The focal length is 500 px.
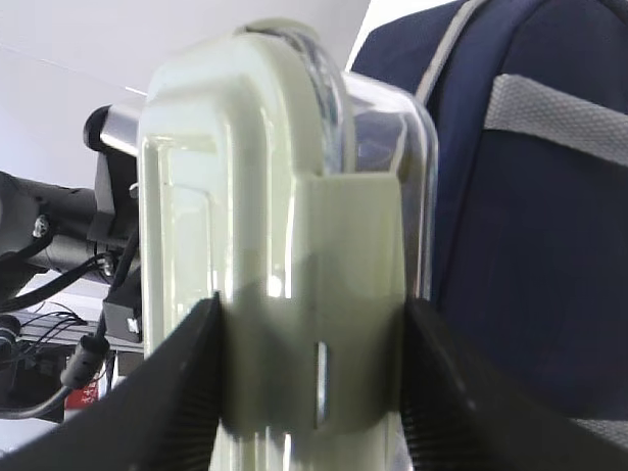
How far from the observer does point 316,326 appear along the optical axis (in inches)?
3.94

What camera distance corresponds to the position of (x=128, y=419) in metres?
0.07

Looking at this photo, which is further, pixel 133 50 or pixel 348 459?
pixel 133 50

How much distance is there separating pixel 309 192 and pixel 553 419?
0.179 ft

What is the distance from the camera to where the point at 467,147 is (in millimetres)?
182

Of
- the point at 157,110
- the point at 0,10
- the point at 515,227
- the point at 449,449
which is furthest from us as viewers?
the point at 0,10

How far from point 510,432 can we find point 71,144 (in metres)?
1.12

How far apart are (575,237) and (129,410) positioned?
16.4 centimetres

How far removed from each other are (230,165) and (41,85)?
3.378 feet

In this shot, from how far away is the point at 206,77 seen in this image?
118mm

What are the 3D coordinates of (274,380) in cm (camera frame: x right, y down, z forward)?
(-0.8, 3.0, 10.4)

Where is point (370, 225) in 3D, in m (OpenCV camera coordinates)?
(0.011, -0.002, 0.101)

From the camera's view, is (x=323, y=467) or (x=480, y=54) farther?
(x=480, y=54)

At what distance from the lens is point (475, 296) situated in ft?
0.61

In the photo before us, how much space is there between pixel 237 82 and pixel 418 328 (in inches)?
2.51

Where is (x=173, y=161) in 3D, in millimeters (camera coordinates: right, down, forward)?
(-38, -20, 135)

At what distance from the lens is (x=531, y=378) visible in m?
0.19

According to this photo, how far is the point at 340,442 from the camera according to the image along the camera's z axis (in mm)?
105

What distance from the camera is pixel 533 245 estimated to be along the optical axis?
18.2 cm

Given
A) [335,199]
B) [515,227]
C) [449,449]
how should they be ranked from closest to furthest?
[449,449] < [335,199] < [515,227]

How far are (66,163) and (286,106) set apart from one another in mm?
1097

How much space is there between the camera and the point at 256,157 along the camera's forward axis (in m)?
0.10

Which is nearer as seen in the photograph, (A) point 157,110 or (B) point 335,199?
(B) point 335,199
